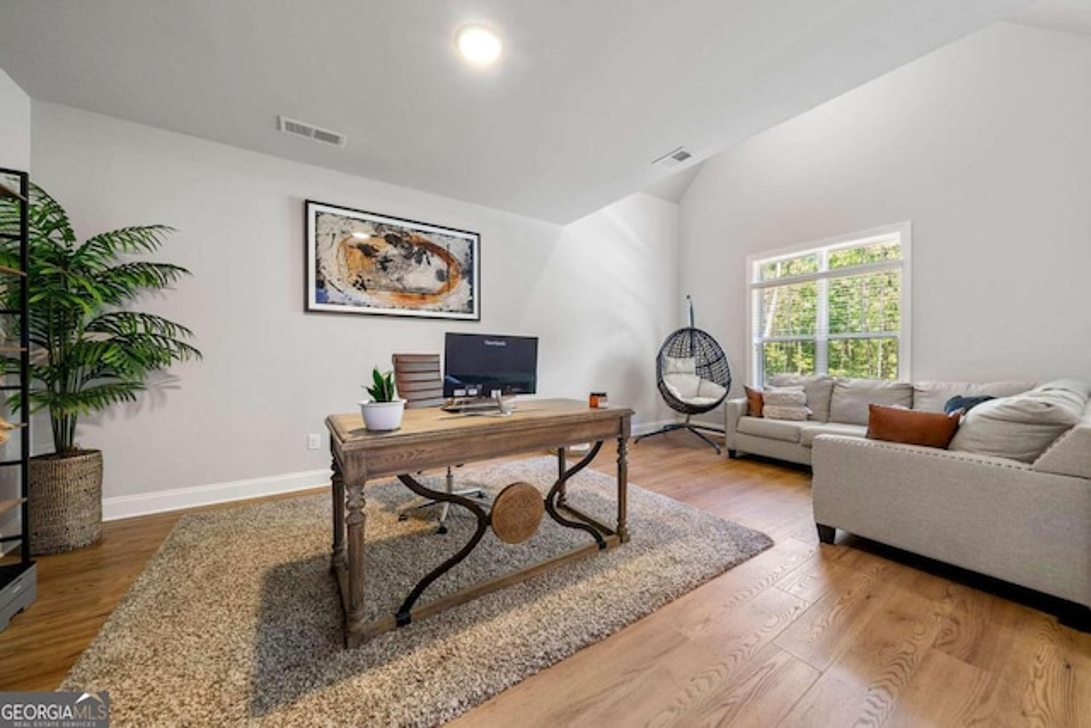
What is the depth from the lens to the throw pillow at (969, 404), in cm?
284.2
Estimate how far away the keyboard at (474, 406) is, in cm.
193.5
